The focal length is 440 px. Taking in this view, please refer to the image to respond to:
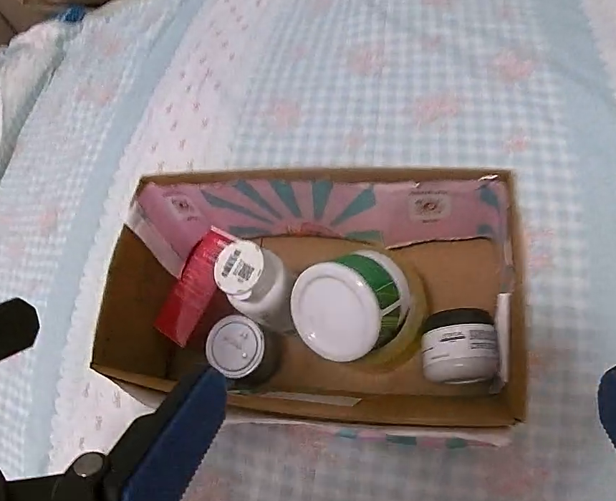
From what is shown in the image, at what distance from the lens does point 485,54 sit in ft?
1.33

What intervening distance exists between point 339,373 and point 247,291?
0.10 meters

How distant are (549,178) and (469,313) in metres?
0.15

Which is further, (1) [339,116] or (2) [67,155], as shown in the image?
(2) [67,155]

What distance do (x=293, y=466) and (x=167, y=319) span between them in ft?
0.53

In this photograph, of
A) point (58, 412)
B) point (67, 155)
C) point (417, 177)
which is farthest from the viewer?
point (67, 155)

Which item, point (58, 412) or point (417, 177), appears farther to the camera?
point (58, 412)

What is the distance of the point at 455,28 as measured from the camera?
0.43m

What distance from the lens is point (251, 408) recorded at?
9.99 inches

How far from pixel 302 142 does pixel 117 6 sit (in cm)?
63.5

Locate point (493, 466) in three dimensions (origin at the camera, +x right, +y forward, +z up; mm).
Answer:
(124, 265, -156)

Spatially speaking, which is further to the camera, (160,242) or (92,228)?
(92,228)

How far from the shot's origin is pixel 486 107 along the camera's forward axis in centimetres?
38.0

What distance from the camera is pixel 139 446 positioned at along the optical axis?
7.8 centimetres

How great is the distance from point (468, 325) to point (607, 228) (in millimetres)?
156

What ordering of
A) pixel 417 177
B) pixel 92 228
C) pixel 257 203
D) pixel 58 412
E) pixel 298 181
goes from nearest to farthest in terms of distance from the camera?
pixel 417 177 → pixel 298 181 → pixel 257 203 → pixel 58 412 → pixel 92 228

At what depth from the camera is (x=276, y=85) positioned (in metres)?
0.48

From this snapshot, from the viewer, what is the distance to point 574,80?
1.182ft

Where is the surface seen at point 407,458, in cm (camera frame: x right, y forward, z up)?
(6.6, 28.9, -15.2)

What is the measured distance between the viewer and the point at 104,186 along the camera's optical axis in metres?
0.51

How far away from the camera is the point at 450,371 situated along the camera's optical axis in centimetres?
27.0

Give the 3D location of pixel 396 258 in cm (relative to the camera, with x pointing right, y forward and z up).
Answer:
(6.8, 33.5, -0.6)

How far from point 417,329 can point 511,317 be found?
8.2 cm
